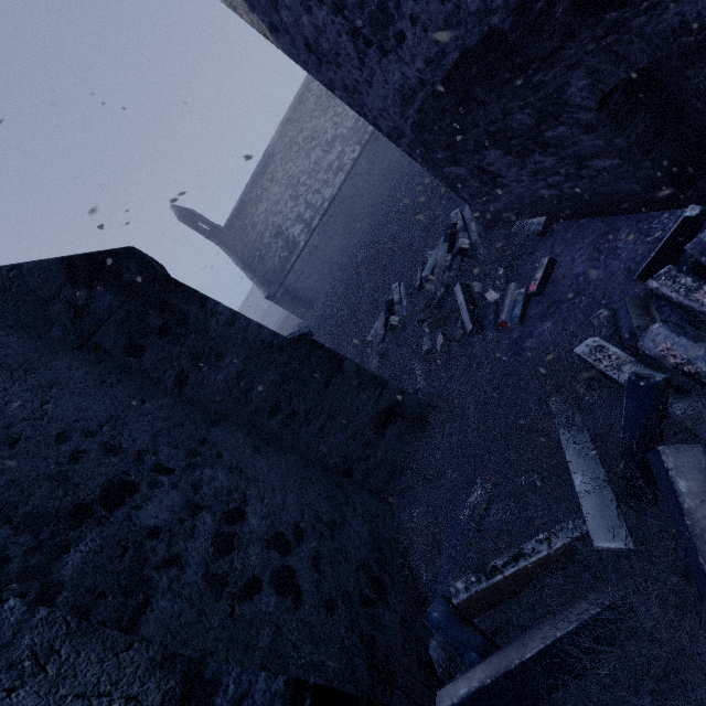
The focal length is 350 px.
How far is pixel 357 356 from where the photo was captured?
26.5 ft

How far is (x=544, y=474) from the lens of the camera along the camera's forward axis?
2.70 metres

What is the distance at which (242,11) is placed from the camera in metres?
4.93

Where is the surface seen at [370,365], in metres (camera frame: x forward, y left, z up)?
(7.41, -0.36, -0.27)

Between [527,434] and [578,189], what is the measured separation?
9.62ft

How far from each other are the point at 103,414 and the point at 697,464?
12.7 ft

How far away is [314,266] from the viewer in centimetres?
2486

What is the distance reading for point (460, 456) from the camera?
3793 mm

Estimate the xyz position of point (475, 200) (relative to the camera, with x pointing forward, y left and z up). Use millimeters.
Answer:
(5871, -2046, 2541)

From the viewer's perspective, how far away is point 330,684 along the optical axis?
2092 millimetres

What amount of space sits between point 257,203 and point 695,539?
2997cm

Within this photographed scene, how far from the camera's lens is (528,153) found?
386cm

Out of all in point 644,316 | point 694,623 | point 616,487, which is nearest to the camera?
point 694,623

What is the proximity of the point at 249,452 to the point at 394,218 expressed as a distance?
500 inches

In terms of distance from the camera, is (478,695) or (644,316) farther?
(644,316)

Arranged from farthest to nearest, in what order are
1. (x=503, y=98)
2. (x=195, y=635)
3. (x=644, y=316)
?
1. (x=503, y=98)
2. (x=644, y=316)
3. (x=195, y=635)

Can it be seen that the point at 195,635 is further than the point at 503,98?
No

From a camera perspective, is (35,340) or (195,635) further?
(35,340)

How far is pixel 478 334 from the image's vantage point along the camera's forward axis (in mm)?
4828

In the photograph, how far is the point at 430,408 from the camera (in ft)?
13.3

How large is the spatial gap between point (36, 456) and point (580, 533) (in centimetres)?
337

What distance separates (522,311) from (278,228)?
24.2 m

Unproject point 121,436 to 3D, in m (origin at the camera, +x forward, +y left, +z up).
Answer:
(2.74, 1.80, -0.65)
